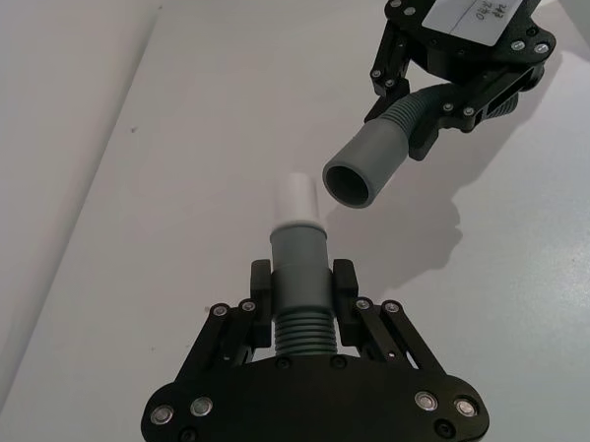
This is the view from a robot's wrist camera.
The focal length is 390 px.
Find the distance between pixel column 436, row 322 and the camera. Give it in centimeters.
23.9
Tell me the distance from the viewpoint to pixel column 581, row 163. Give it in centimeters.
28.7
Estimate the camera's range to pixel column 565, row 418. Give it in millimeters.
194
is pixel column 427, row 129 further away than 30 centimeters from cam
No
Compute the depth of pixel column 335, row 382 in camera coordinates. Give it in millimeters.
96
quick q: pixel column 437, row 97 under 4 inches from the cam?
No
